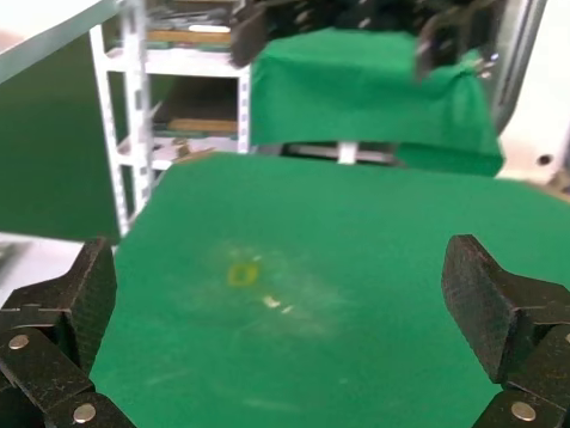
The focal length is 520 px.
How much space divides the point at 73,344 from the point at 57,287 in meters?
0.015

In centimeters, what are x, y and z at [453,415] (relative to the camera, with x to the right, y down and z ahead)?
(14.0, 16.9, 44.5)

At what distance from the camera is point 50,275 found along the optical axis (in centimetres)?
69.8

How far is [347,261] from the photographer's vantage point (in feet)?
1.995

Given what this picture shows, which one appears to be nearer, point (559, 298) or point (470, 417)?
point (559, 298)

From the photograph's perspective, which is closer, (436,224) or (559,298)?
(559,298)

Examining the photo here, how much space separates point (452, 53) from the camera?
0.282 meters

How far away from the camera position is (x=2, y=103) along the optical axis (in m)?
2.864

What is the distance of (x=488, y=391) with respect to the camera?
0.470 meters

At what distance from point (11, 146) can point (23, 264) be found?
2022 millimetres

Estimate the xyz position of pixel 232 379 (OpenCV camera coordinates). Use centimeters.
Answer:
(-4.7, 14.5, 45.3)

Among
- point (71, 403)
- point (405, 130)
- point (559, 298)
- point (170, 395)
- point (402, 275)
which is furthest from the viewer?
point (405, 130)

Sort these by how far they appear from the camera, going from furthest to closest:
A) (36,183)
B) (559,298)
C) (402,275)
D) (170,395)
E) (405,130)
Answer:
(36,183) → (405,130) → (402,275) → (170,395) → (559,298)

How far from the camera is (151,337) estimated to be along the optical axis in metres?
0.484

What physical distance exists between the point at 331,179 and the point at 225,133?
104.7cm

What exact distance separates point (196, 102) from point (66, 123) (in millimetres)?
1114

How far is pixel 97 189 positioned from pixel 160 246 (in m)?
1.709

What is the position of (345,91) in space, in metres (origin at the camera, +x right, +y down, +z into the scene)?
(0.160, -0.330, 1.419)

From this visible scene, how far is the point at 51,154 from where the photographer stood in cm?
239.1

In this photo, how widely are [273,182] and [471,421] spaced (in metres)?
0.410

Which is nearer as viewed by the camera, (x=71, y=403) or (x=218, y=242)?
(x=71, y=403)

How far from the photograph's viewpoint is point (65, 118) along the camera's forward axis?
107.64 inches

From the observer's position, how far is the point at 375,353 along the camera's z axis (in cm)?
49.4
